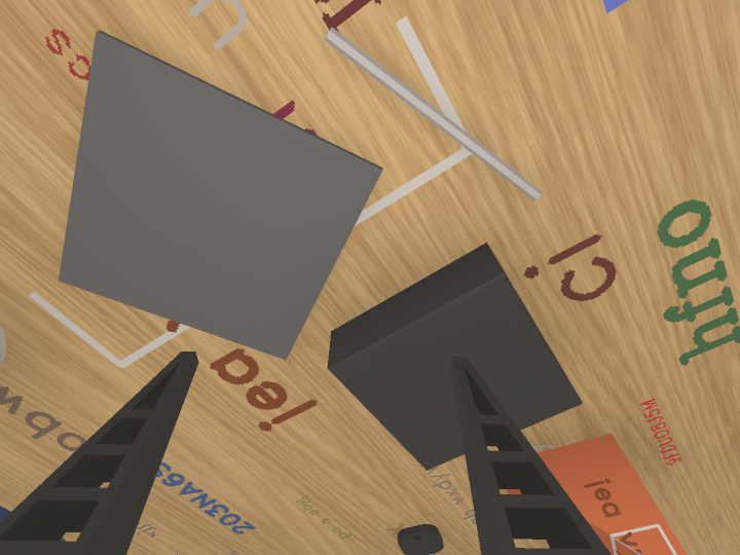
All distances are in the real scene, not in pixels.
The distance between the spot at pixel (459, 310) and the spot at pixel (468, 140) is 5 centimetres.
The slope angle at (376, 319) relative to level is 90°.
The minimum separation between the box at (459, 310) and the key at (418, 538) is 7 centimetres.
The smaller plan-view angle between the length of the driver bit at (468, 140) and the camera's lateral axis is 35°.
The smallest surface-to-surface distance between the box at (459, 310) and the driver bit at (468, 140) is 2 centimetres.
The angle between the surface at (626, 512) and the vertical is 0°.
